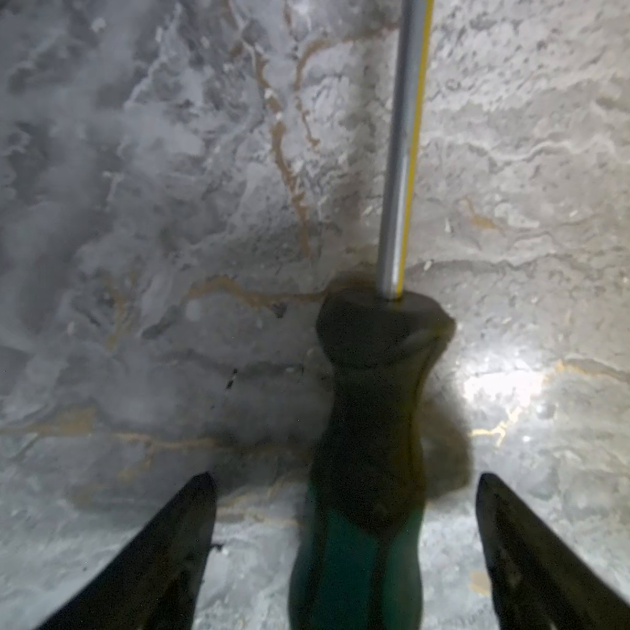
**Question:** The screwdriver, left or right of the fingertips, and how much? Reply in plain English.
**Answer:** The lateral move that lines the hand up with the screwdriver is 0.001 m left.

